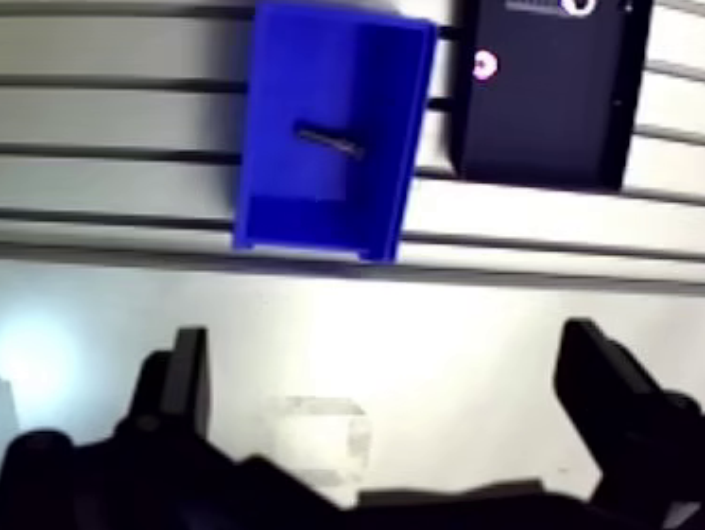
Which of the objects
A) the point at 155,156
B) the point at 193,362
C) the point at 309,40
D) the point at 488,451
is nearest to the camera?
the point at 193,362

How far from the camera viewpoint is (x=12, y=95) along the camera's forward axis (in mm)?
443

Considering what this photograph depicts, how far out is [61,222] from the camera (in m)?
0.491

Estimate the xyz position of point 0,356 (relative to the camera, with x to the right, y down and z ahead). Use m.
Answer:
(-0.274, 0.074, 0.520)

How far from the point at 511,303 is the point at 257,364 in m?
0.200

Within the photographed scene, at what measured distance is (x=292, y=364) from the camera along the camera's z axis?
551 millimetres

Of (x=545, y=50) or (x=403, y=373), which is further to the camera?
(x=403, y=373)

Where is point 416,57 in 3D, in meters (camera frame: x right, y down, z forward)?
(0.039, -0.120, 0.410)

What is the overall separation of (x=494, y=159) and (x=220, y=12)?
8.40 inches

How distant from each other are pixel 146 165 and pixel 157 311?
0.358 feet

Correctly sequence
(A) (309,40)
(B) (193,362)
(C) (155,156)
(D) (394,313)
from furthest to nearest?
1. (D) (394,313)
2. (C) (155,156)
3. (A) (309,40)
4. (B) (193,362)

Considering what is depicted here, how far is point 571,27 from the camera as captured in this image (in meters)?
0.466

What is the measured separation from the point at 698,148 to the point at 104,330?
482 mm

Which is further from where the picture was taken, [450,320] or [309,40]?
[450,320]

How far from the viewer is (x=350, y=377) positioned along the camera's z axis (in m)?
0.564

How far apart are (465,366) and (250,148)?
0.875ft

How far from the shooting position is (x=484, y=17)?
45.6 centimetres

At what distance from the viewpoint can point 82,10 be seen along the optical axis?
431 millimetres

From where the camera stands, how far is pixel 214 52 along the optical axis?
0.451m

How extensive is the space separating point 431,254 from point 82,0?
305mm

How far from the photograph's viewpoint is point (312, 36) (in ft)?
1.487

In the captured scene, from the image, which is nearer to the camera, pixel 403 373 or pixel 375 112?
pixel 375 112

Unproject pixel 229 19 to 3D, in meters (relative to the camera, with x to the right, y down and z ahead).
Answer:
(-0.076, -0.158, 0.444)
